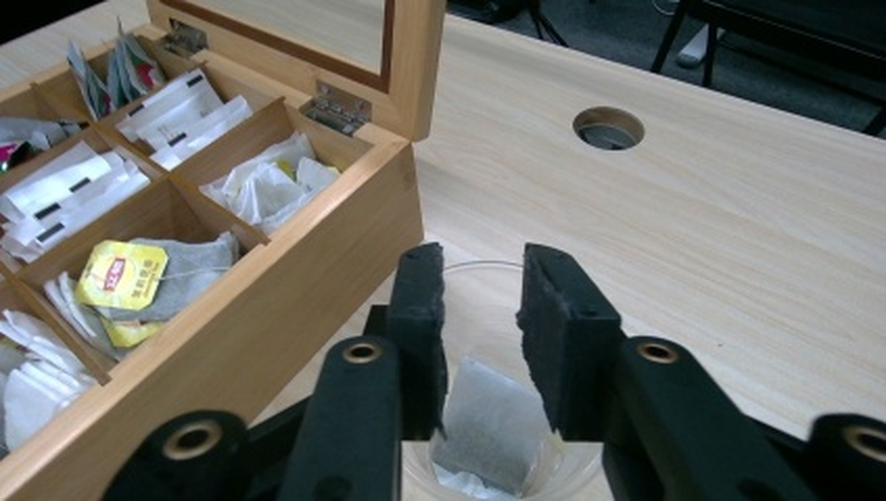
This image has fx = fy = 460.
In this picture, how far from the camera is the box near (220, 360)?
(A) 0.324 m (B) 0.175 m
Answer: B
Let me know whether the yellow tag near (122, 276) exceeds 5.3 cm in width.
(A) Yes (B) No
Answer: B
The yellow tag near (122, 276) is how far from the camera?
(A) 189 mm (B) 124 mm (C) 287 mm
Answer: A
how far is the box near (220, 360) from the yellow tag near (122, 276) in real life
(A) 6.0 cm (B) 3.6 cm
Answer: A
